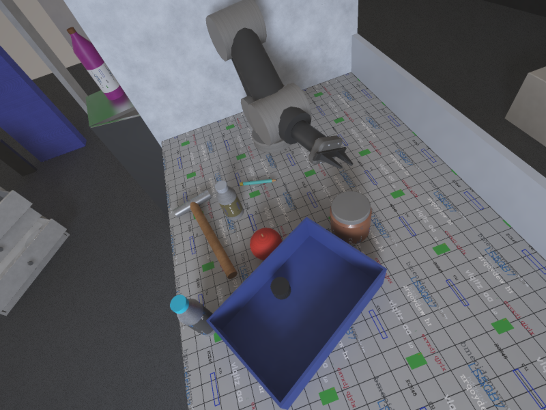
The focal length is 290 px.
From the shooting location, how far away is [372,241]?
0.674m

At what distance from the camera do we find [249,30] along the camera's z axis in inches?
28.31

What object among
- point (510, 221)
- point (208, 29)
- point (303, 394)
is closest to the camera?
point (303, 394)

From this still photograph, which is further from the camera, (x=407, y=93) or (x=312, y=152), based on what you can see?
(x=407, y=93)

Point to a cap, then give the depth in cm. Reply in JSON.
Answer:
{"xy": [280, 288], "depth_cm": 62.0}

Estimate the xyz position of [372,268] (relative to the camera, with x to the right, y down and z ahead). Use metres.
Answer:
(0.200, 0.126, 0.585)

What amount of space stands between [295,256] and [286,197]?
0.594 ft

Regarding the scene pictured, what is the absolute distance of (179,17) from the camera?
80.7 centimetres

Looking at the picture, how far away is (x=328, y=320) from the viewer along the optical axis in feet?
1.929

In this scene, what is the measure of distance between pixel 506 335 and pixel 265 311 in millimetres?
443

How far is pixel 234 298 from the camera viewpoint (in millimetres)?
593

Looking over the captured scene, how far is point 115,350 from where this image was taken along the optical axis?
5.154 ft

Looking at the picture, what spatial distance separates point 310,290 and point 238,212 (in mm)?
278

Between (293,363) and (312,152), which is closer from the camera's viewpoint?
(293,363)

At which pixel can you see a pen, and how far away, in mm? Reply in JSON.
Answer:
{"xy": [256, 182], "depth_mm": 843}

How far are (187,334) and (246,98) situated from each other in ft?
2.029

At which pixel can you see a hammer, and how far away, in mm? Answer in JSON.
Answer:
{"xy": [207, 230], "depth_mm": 754}

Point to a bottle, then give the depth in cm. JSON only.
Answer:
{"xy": [228, 201], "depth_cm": 72.6}

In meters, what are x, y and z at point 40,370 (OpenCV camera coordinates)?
(-1.263, 0.900, 1.588)

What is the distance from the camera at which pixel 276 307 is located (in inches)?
24.61

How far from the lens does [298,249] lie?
695mm
